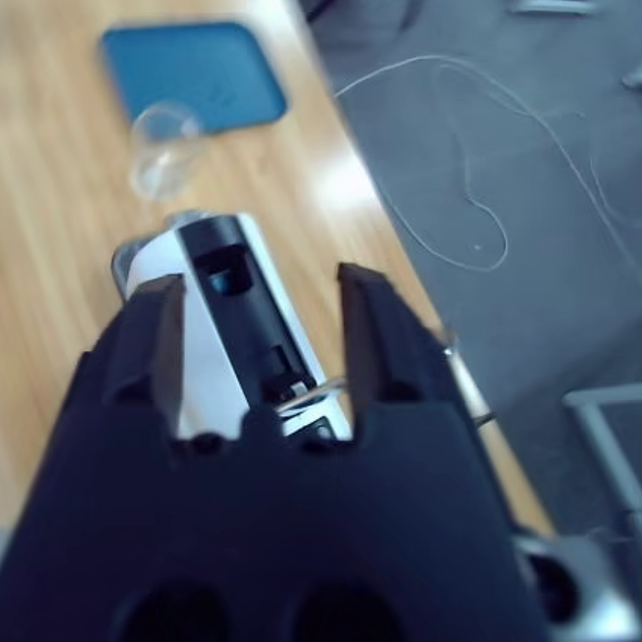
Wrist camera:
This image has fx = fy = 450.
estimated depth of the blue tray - 635 mm.
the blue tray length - 230 mm.
